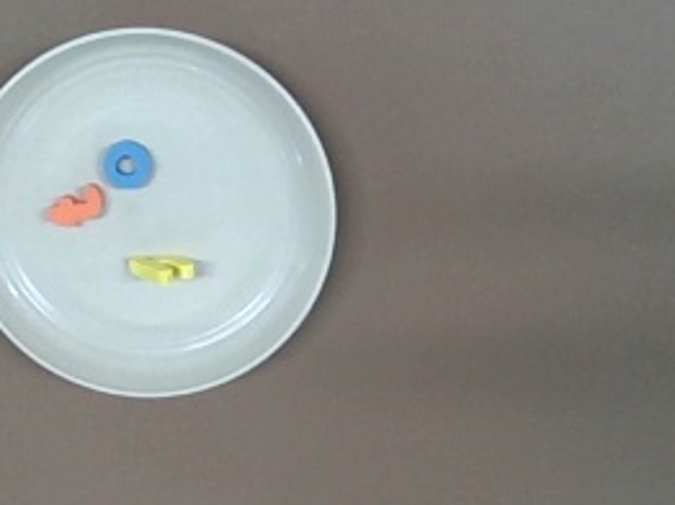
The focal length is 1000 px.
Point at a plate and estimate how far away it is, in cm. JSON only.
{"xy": [142, 184], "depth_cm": 53.4}
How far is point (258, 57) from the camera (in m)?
0.522
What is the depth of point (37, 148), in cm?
52.9
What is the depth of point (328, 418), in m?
0.579
